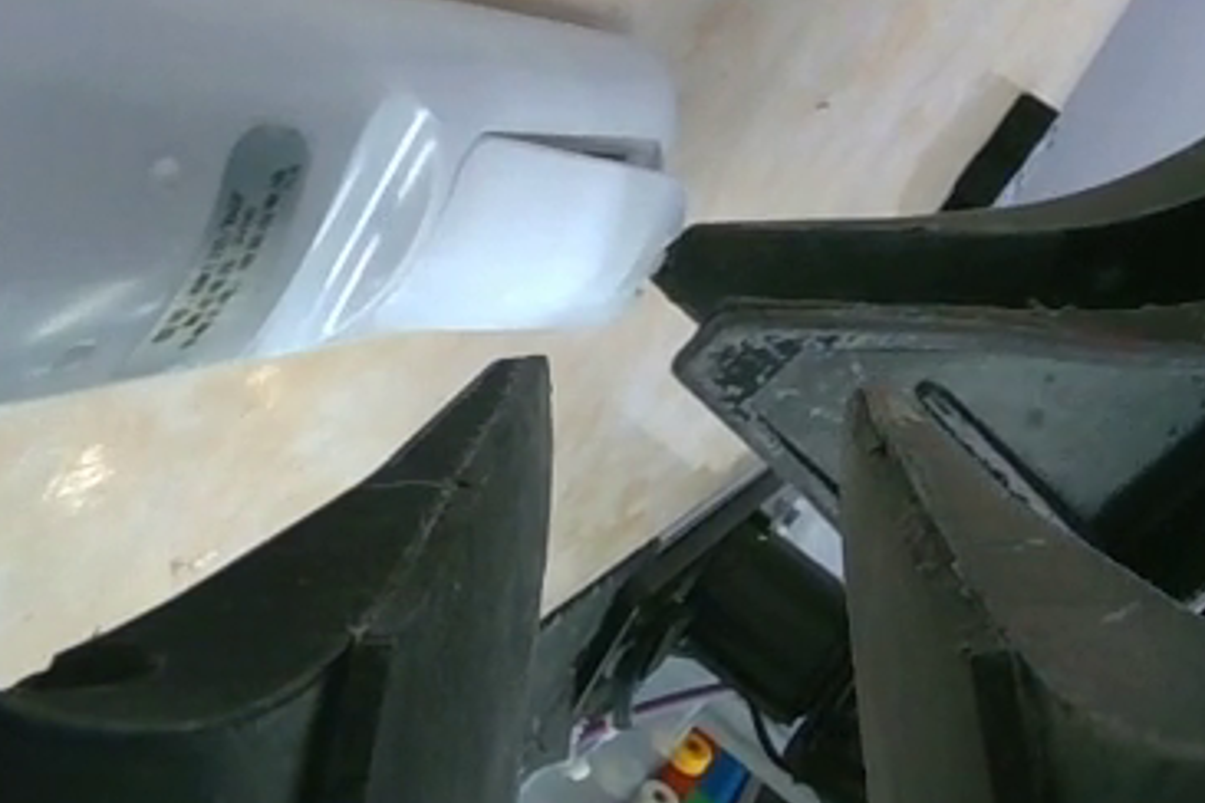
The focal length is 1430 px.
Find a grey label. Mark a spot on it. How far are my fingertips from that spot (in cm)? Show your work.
Where the fingertips would meet: pixel (685, 406), depth ≈ 14.9 cm
Grey label: pixel (228, 287), depth ≈ 13.4 cm
Forward = object depth − fingertip depth = 13.4 − 14.9 = -1.5 cm
Right of the fingertips ≈ -4.3 cm
Down from the fingertips ≈ -1.3 cm
Straight-line distance = √(forward² + right² + down²) = √((-1.5)² + (-4.3)² + (-1.3)²) = 4.7 cm
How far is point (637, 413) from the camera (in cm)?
38.3
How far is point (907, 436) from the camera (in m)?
0.120
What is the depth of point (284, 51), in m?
0.135
